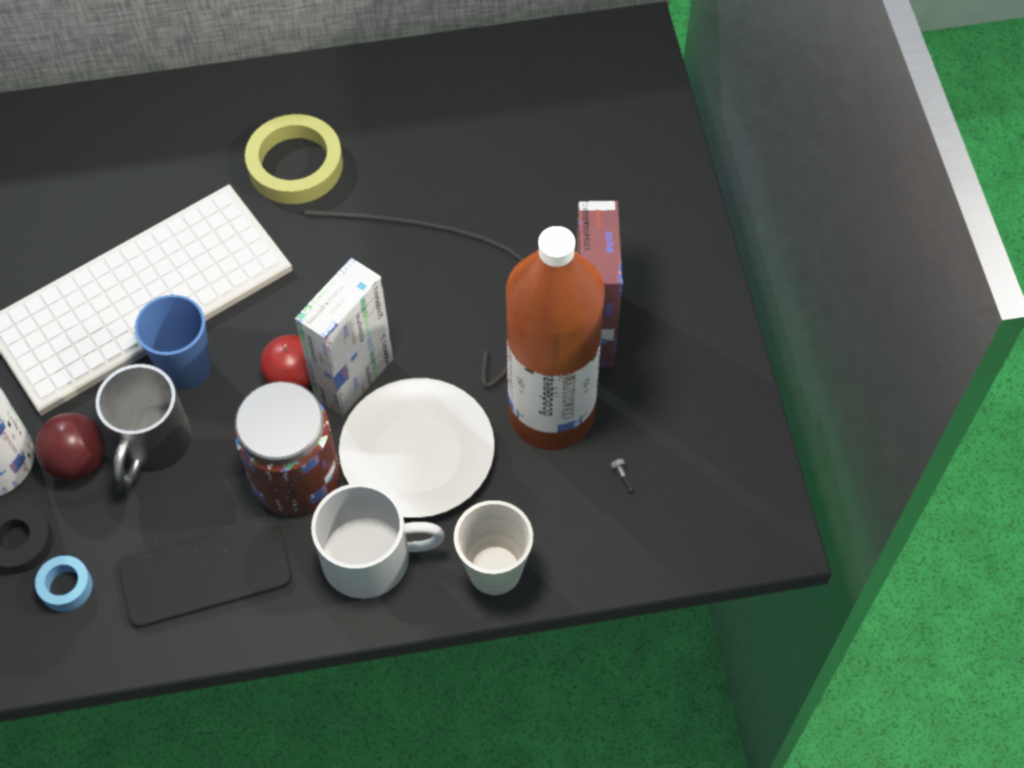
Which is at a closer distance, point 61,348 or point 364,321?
point 364,321

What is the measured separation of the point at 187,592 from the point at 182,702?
898mm

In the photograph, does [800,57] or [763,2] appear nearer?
[800,57]

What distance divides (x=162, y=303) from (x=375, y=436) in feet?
0.822

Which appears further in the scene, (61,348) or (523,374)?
(61,348)

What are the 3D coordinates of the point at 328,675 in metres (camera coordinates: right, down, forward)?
(-0.275, 0.437, 2.356)

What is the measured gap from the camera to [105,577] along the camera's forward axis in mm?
1519

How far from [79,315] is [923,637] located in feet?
4.527

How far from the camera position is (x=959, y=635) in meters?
2.379

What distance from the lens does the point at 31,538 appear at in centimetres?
151.8

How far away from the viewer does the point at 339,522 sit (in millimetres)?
1529

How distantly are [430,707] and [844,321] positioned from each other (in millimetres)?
1109

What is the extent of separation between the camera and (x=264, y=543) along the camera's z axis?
152.6cm

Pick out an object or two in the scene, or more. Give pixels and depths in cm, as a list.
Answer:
- mug (364, 538): 153.2 cm

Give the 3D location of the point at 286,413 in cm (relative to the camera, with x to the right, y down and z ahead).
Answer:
(-21.0, 2.7, 146.0)

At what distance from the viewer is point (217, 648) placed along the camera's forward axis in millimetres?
1484

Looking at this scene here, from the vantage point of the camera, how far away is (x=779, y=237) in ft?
5.410

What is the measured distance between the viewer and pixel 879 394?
4.565 ft
